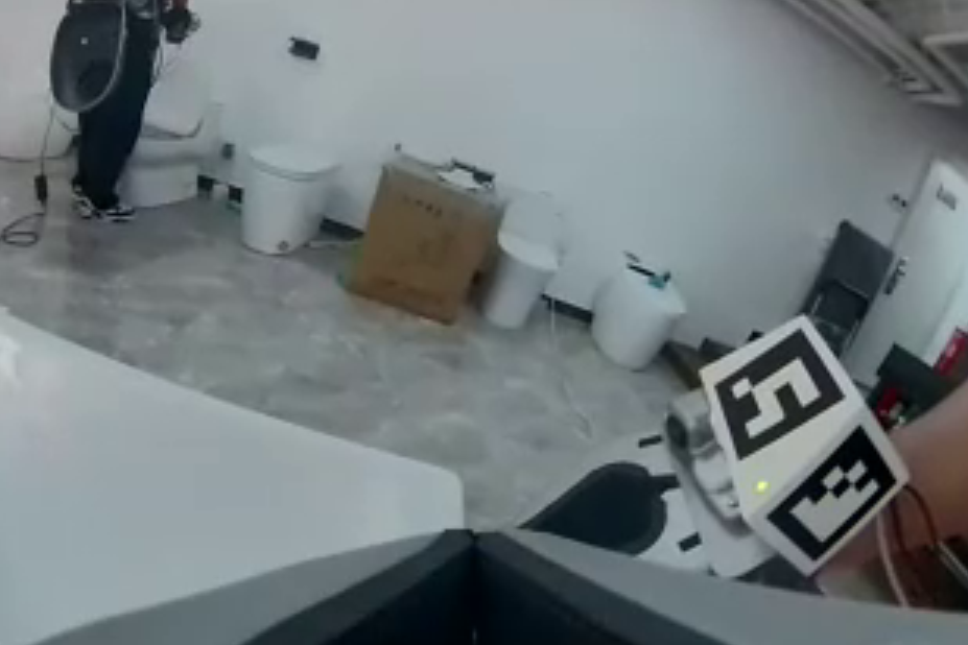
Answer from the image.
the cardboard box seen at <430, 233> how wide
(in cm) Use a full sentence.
Width-wise, the cardboard box seen at <430, 233> comes in at 57.7 cm.
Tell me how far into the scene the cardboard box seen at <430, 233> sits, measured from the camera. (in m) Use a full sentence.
The camera is separated from the cardboard box seen at <430, 233> by 2.193 m.
